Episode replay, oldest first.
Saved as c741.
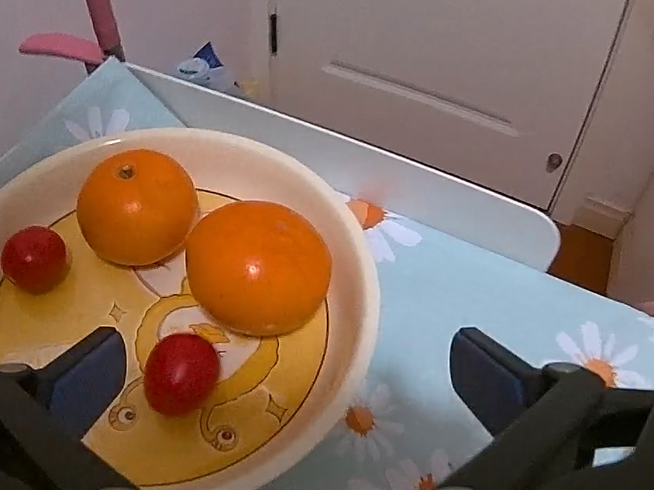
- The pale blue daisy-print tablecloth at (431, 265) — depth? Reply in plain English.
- The image puts the pale blue daisy-print tablecloth at (431, 265) at a depth of 28.4cm.
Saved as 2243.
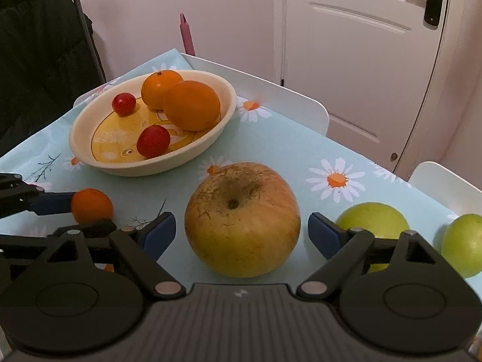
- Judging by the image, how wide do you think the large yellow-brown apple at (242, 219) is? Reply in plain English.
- The real width of the large yellow-brown apple at (242, 219) is roughly 6.1cm.
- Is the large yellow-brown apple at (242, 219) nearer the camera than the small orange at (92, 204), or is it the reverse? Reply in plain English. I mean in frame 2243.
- Of the large yellow-brown apple at (242, 219) and the small orange at (92, 204), the camera is closer to the large yellow-brown apple.
